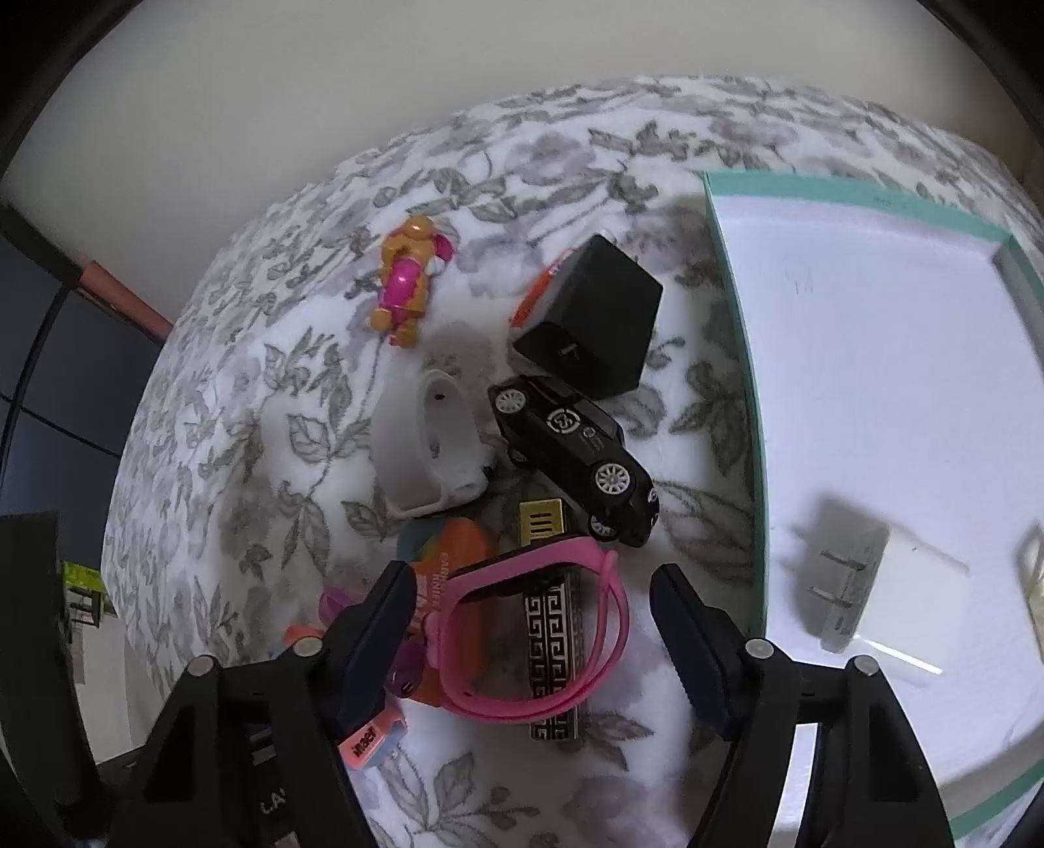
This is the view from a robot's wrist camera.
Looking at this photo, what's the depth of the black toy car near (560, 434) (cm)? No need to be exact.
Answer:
It's roughly 12 cm from the lens.
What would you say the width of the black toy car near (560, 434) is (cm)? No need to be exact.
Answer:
Looks like 3 cm.
